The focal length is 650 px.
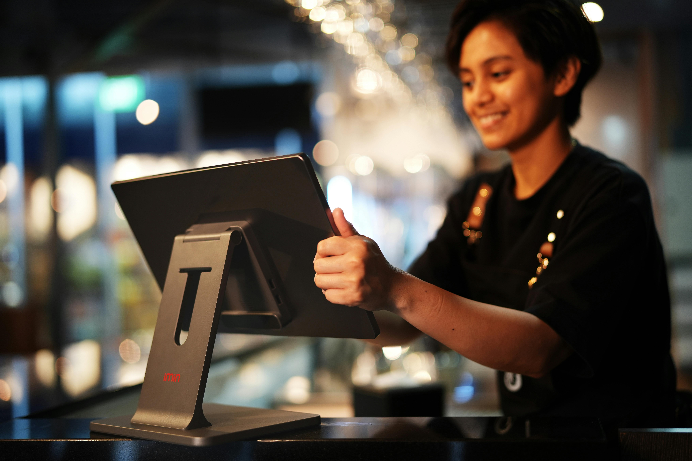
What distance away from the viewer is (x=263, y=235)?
962mm

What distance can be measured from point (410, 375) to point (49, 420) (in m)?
2.51

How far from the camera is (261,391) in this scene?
3.56 m

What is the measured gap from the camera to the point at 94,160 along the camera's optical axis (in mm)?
6176

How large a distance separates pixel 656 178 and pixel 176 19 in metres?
4.49

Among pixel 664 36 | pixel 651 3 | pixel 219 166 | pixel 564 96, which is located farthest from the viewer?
pixel 664 36

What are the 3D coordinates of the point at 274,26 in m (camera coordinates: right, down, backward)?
(-0.69, -1.95, -6.17)

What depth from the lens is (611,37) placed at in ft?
17.1

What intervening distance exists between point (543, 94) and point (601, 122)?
169 inches

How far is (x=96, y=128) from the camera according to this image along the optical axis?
6152 millimetres

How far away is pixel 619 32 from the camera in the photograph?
5184 mm

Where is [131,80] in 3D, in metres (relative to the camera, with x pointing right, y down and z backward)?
(-2.03, -1.42, -6.14)

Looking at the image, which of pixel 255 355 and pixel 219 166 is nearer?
pixel 219 166

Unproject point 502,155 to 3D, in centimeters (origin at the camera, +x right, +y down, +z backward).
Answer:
(137, -66, -564)

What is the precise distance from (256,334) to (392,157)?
495 cm

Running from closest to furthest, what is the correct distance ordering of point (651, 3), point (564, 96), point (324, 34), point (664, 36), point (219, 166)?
point (219, 166) → point (564, 96) → point (324, 34) → point (651, 3) → point (664, 36)

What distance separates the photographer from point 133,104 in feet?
20.3

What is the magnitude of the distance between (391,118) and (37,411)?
16.0ft

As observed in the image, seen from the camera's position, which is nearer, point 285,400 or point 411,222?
point 285,400

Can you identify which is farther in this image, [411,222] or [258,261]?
[411,222]

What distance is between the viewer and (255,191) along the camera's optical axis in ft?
3.04

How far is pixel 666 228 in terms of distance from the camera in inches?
211

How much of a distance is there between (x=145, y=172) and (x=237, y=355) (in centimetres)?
339
